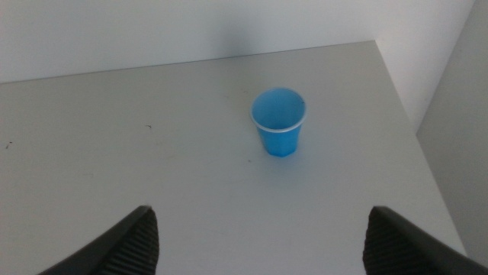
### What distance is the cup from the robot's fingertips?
about 34.4 cm

